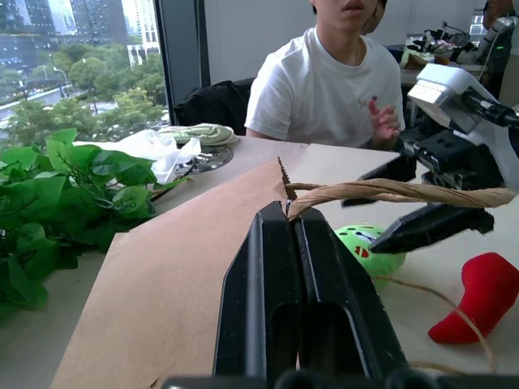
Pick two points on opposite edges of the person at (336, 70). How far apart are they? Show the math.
Actual size ≈ 38.2 cm
Edge pixels: (263, 64), (400, 76)
Apparent size = sqrt((400 - 263)^2 + (76 - 64)^2) = 138 px
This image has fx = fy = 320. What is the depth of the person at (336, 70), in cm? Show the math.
Distance from the camera = focal length * actual size / apparent size = 320 * 38.2 / 138 = 88.6 cm
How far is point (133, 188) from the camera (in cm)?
41.1
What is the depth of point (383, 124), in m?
0.859
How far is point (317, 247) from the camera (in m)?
0.070
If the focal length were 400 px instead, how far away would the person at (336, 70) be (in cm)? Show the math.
Distance from the camera = focal length * actual size / apparent size = 400 * 38.2 / 138 = 110.7 cm
